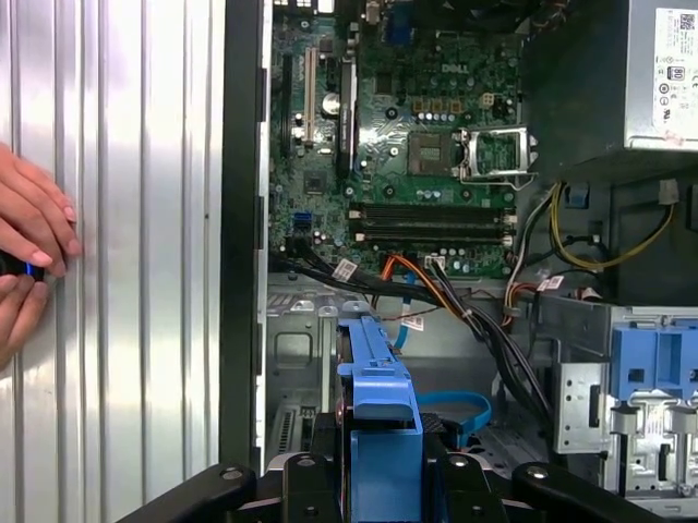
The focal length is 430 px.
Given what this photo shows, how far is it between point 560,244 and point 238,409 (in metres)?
0.32

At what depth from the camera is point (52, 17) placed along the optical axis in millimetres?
408

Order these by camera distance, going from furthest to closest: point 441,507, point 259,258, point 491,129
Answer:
point 491,129 > point 259,258 > point 441,507

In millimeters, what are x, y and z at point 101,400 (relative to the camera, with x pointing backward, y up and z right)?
(-421, -132, -240)

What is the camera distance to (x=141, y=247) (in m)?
0.42

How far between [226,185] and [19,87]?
0.31 m

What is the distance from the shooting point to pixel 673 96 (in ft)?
0.94

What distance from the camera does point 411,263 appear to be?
14.89 inches

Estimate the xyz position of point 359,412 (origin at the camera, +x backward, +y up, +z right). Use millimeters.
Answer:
(-129, -44, 4)

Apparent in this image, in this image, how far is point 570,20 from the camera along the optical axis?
347mm

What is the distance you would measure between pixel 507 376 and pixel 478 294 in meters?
0.12

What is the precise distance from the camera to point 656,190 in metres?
0.38

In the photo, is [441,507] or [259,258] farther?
[259,258]

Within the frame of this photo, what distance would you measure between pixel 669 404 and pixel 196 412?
393mm

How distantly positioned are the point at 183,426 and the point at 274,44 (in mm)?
379

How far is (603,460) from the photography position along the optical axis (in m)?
0.29

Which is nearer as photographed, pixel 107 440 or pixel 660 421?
pixel 660 421

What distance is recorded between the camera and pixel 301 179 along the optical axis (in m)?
0.41

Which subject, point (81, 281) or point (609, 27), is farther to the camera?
point (81, 281)

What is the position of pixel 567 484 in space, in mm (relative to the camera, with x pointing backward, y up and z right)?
(-104, -53, 54)

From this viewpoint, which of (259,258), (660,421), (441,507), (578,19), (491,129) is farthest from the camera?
(491,129)

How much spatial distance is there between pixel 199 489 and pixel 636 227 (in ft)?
1.46

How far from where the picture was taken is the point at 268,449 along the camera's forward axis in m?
0.33
